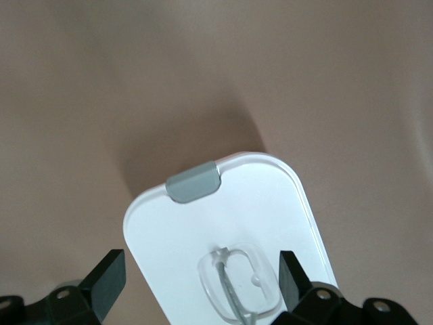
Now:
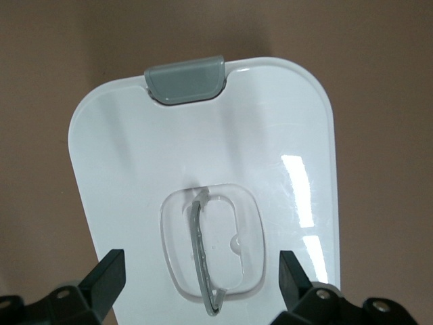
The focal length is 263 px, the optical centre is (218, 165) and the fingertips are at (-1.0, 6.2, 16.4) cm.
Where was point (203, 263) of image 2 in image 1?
[234, 297]
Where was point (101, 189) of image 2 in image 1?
[155, 264]
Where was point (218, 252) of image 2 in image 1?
[244, 288]
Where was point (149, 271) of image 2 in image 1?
[199, 310]
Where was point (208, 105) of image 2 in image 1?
[212, 196]
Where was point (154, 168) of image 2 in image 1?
[187, 243]
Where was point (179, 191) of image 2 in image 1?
[207, 254]
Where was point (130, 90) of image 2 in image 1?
[158, 198]
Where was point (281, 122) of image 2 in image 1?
[265, 197]
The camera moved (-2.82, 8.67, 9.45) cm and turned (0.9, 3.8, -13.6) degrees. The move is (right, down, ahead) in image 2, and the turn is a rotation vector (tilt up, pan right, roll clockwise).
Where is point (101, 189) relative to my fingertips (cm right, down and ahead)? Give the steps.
In image 1: (155, 264)
Lens distortion: small
With the camera's turn undone = (155, 264) rotated by (-0.9, -3.8, 13.6) degrees = (113, 251)
Shift in y = 251 − 189 = 62 px
Pixels from centre = 251 − 165 = 86 px
Depth = (focal length × move down − pixels from centre × move ahead) / shift = (263 × 8.67 − 86 × 9.45) / 62 = (2280.21 − 812.7) / 62 = 1467.51 / 62 = 23.7 cm
Right of the camera = (x − centre x) × depth / focal length = (101 − 218) × 23.7 / 263 = -10.5 cm
Down from the camera = (y − centre y) × depth / focal length = (189 − 165) × 23.7 / 263 = 2.2 cm
Offset = (right, down, depth) − fingertips = (-10.5, 2.2, 23.7) − (-1.0, 6.2, 16.4) = (-9.5, -4.0, 7.3) cm
Between the fingers? no
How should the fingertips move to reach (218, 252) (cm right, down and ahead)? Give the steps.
In image 1: (244, 288)
Lens distortion: small
With the camera's turn undone = (244, 288) rotated by (-0.9, -3.8, 13.6) degrees = (196, 294)
Shift in y = 294 − 252 = 42 px
Pixels from centre = 294 − 165 = 129 px
Depth = (focal length × move down − pixels from centre × move ahead) / shift = (263 × 8.67 − 129 × 9.45) / 42 = (2280.21 − 1219.05) / 42 = 1061.16 / 42 = 25.3 cm
Right of the camera = (x − centre x) × depth / focal length = (218 − 218) × 25.3 / 263 = 0.0 cm
Down from the camera = (y − centre y) × depth / focal length = (252 − 165) × 25.3 / 263 = 8.4 cm
Offset = (right, down, depth) − fingertips = (0.0, 8.4, 25.3) − (-1.0, 6.2, 16.4) = (1.0, 2.2, 8.9) cm
Between the fingers? no
